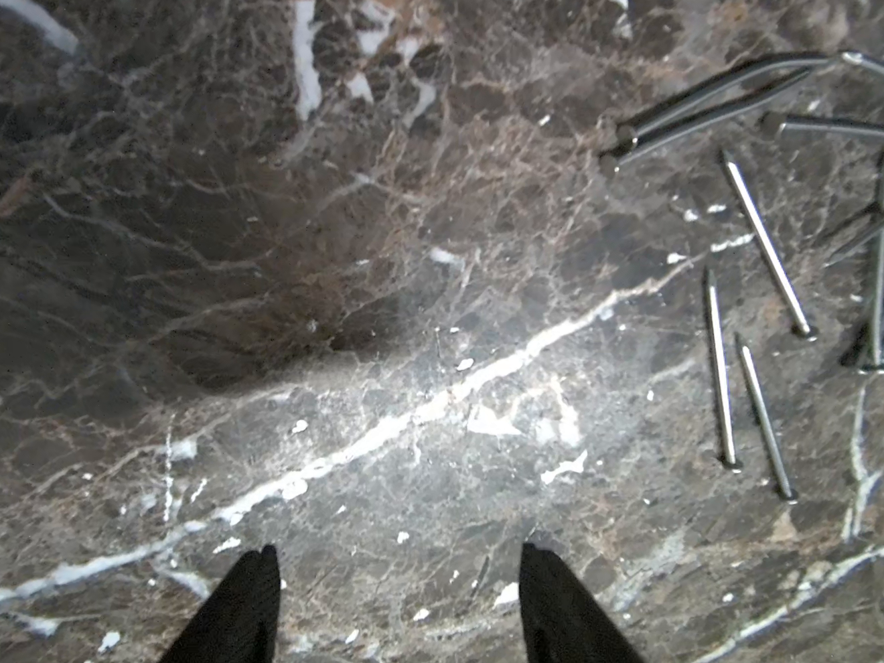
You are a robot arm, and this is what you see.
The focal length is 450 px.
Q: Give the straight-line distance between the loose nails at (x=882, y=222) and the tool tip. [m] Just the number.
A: 0.189
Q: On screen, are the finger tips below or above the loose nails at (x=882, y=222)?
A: below
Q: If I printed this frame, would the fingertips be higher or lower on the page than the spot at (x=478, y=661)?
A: higher
